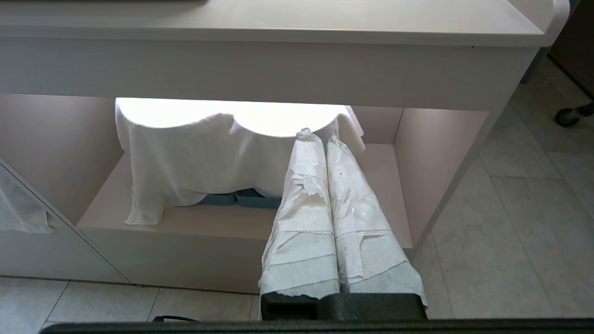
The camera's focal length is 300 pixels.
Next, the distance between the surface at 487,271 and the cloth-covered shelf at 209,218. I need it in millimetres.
Estimated: 1001 millimetres.
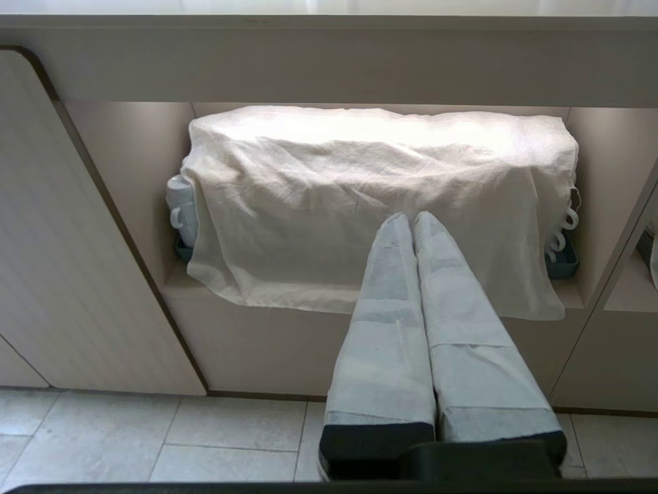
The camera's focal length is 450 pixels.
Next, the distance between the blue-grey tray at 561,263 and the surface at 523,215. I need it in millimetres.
Estimated: 149 millimetres.
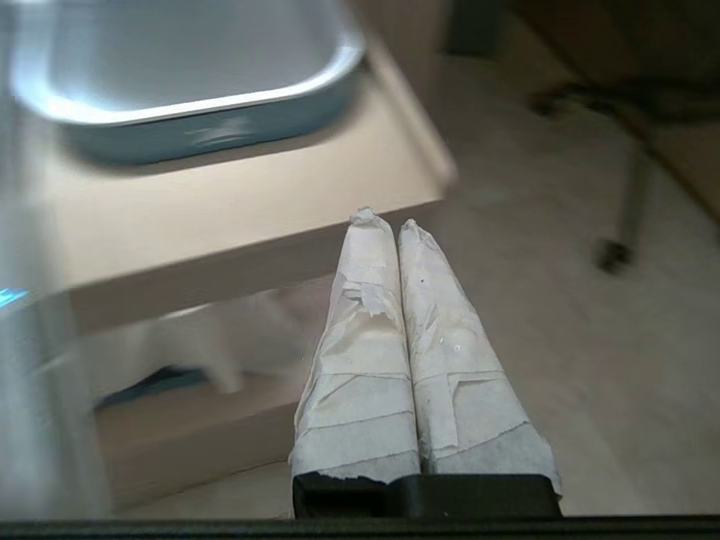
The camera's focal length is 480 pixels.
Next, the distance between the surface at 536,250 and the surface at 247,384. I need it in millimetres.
Estimated: 1106 millimetres.
